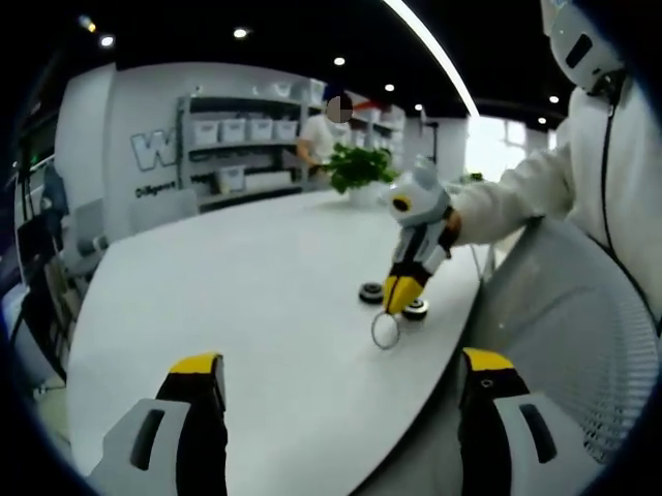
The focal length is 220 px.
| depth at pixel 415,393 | 185 millimetres |
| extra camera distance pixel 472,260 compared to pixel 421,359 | 248 millimetres |
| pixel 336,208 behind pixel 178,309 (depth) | 705 millimetres |
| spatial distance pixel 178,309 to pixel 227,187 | 2247 millimetres |
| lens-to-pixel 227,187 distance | 2152 millimetres |
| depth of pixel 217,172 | 2087 millimetres |
